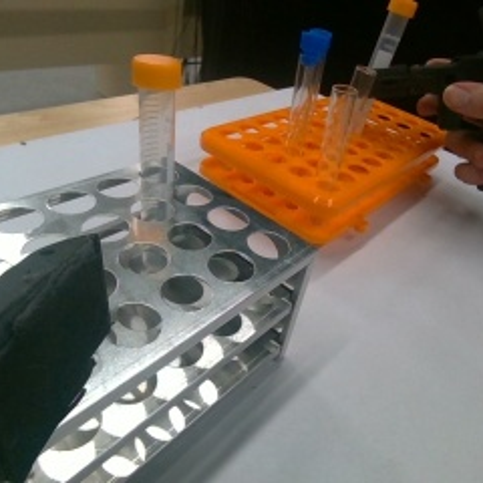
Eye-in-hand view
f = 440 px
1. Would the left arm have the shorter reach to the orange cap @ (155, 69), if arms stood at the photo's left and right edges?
Yes.
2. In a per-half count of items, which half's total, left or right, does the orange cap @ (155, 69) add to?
Left.
